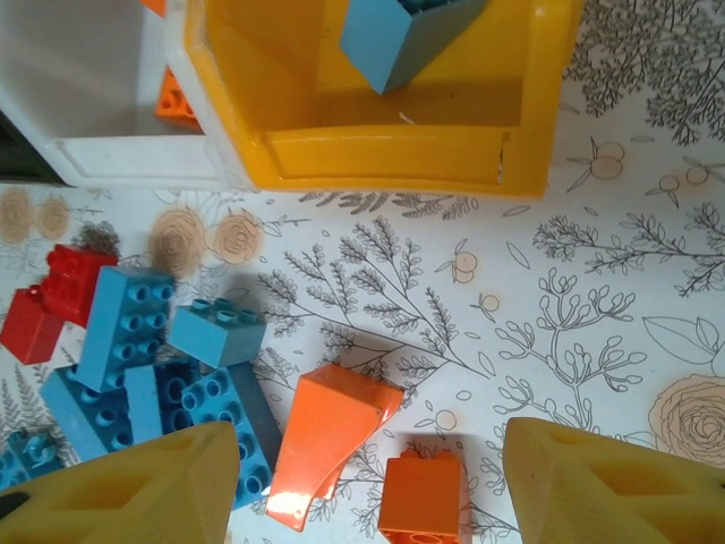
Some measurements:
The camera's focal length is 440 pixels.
To move the long orange lego at (172, 107) farther from the frame's centre, would a right or left pan of the camera help? Answer: Right.
If a printed copy of the photo were rotated by 180 degrees twice, where would the long orange lego at (172, 107) be, right or left? Answer: Left.
